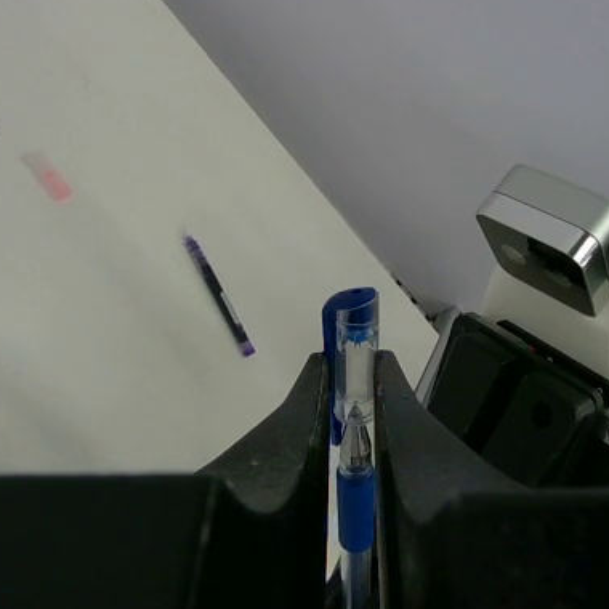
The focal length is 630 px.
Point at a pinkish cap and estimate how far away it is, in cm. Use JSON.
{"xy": [47, 180], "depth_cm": 46.9}
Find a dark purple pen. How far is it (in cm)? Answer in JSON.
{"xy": [217, 295], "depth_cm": 53.4}
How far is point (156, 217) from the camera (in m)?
0.53
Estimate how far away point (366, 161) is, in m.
0.76
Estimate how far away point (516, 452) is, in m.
0.20
